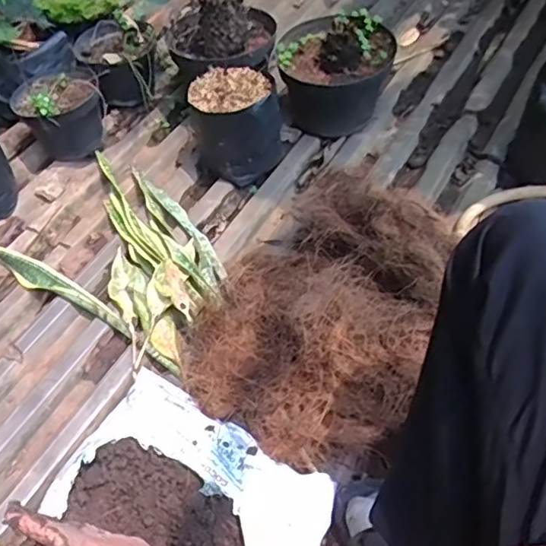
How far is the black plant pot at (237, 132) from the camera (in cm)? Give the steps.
Edge pixels: (239, 67), (239, 188)
True size ≈ 22.6 cm
Size in pixels = 188 - 67 = 121 px
Focal length ≈ 580 px
Depth = focal length · true size / size in pixels = 580 · 22.6 / 121 = 108.3 cm
